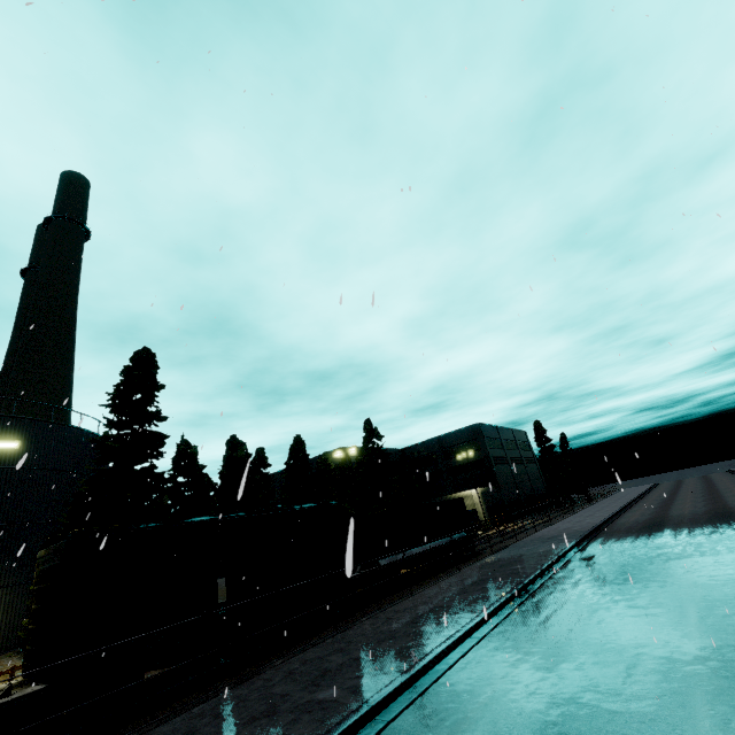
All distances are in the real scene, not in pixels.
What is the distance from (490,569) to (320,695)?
1461cm

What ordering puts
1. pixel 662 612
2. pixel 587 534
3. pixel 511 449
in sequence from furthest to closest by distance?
pixel 511 449 → pixel 587 534 → pixel 662 612

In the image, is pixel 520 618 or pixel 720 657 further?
pixel 520 618

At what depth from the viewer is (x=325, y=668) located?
10.8 metres

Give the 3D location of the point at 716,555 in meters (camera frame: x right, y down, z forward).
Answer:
(14.26, 7.68, 15.03)

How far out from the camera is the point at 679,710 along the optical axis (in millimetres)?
6223

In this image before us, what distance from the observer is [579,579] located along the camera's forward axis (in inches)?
621

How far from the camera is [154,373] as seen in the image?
24891 millimetres

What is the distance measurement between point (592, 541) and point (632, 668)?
19648 mm

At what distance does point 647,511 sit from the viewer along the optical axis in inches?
1332

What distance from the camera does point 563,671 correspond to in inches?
328

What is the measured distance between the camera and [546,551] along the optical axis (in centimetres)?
2250

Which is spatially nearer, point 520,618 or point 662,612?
point 662,612

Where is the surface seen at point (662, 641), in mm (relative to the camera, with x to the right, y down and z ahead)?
(7014, 6521, 8750)

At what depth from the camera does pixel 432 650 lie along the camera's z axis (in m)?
10.4

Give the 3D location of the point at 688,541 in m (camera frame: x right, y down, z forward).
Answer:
(16.16, 8.76, 18.50)

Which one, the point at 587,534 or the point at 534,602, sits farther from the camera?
the point at 587,534

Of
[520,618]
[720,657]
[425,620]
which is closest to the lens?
[720,657]

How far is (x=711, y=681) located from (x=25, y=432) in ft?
103

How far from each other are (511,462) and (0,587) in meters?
64.2

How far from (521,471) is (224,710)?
219 ft

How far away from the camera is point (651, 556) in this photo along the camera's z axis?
56.0 feet

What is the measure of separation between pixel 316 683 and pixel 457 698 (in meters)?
3.95
